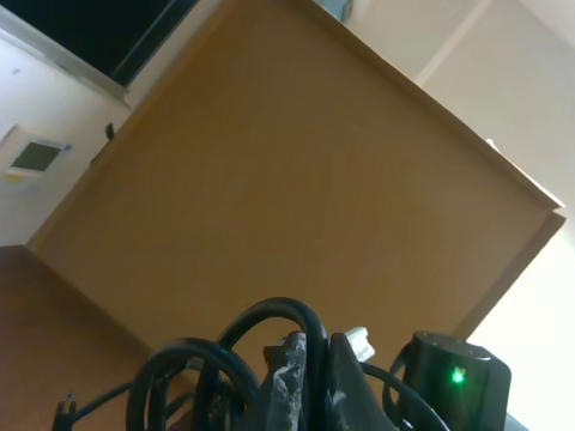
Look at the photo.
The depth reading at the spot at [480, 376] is 259 millimetres.
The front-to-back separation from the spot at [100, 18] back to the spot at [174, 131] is 124 millimetres.
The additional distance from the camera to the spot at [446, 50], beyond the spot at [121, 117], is 1088 millimetres.
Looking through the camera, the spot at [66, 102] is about 701 millimetres away.
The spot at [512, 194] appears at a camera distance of 783 millimetres.
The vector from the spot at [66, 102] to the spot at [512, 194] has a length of 871 millimetres.
